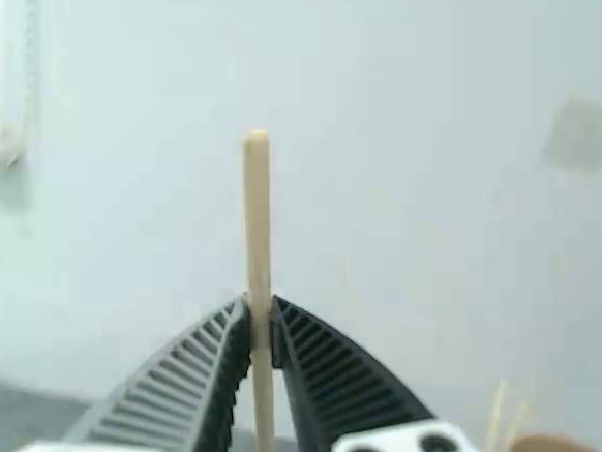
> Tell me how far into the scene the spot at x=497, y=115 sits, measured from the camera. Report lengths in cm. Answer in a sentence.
The depth is 46.0 cm.
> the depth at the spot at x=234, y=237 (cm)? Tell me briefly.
About 54.2 cm from the camera.
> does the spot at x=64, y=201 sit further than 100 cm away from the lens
no
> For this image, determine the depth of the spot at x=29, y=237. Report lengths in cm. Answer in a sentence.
That's 58.7 cm.
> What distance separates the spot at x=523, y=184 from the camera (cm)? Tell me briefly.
Close to 47.4 cm.
